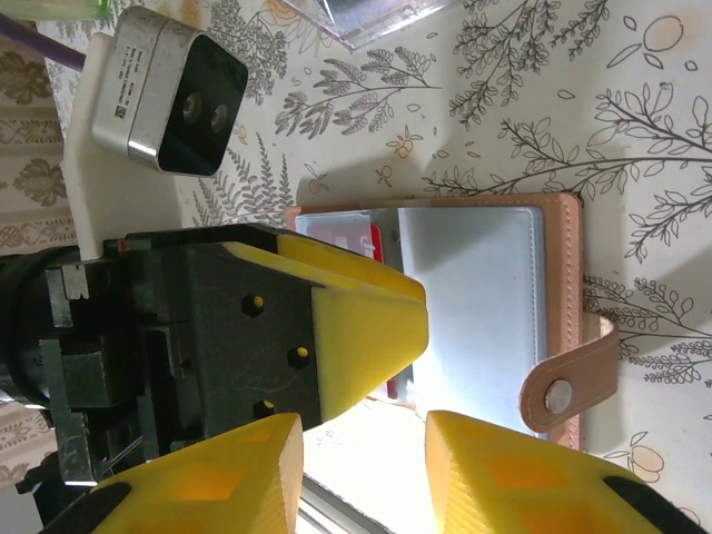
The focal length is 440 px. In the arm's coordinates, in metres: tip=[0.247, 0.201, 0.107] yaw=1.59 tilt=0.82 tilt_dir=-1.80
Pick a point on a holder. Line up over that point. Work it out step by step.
Holder: pixel (478, 295)
Going straight down, the gripper lands at: (540, 321)
Gap right in the picture ≈ -0.024 m
Gap up in the picture ≈ 0.004 m
Picture right, in the arm's axes = (cos(yaw), sin(yaw)) = (cos(1.59), sin(1.59)) = (-0.019, 1.000)
Picture up, in the arm's axes = (-sin(yaw), cos(yaw)) = (-1.000, -0.019)
Move = gap right × picture right + gap up × picture up = -0.024 × (-0.019, 1.000) + 0.004 × (-1.000, -0.019) = (-0.004, -0.024) m
New position = tip + move = (0.247, 0.201) + (-0.004, -0.024) = (0.243, 0.177) m
Length of the move = √((-0.004)² + (-0.024)²) = 0.024 m
Lined up before the move (within 0.02 m)? 0.024 ≥ 0.02, so no
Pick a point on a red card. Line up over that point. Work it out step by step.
Red card: pixel (347, 236)
Going straight down, the gripper lands at: (540, 321)
Gap right in the picture ≈ -0.094 m
Gap up in the picture ≈ 0.019 m
Picture right, in the arm's axes = (cos(yaw), sin(yaw)) = (cos(1.59), sin(1.59)) = (-0.019, 1.000)
Picture up, in the arm's axes = (-sin(yaw), cos(yaw)) = (-1.000, -0.019)
Move = gap right × picture right + gap up × picture up = -0.094 × (-0.019, 1.000) + 0.019 × (-1.000, -0.019) = (-0.017, -0.094) m
New position = tip + move = (0.247, 0.201) + (-0.017, -0.094) = (0.230, 0.107) m
Length of the move = √((-0.017)² + (-0.094)²) = 0.096 m
Lined up before the move (within 0.02 m)? 0.096 ≥ 0.02, so no
